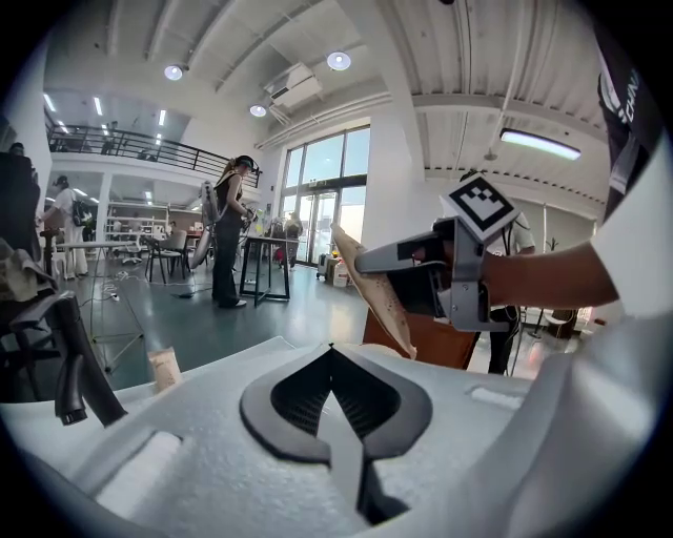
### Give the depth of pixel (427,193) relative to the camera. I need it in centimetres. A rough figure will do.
Roughly 288cm.

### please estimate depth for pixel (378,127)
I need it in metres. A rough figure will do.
3.23m or so.

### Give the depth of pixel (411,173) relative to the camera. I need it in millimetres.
Its depth is about 2983mm.

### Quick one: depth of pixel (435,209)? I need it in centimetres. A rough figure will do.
Pixel (435,209) sits about 282cm away.

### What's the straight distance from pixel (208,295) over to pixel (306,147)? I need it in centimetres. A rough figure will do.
It's about 567cm.

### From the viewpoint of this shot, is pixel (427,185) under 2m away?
nope

